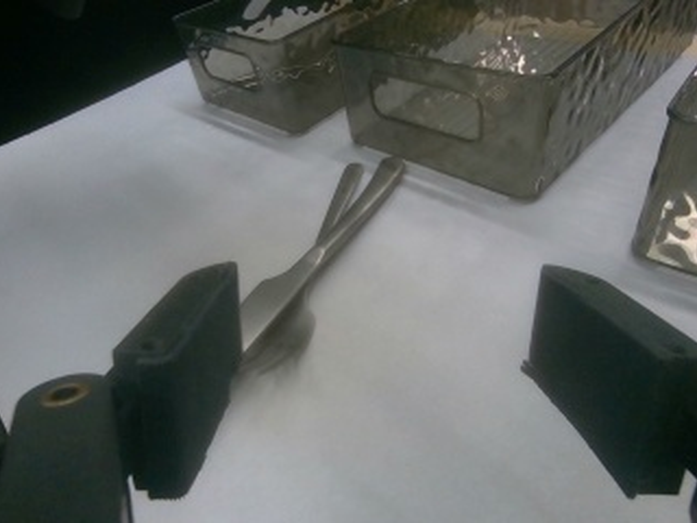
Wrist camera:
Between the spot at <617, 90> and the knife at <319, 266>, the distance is 0.22 m.
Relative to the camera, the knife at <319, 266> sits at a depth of 0.26 m.
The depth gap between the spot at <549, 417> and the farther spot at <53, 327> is 0.08 m.
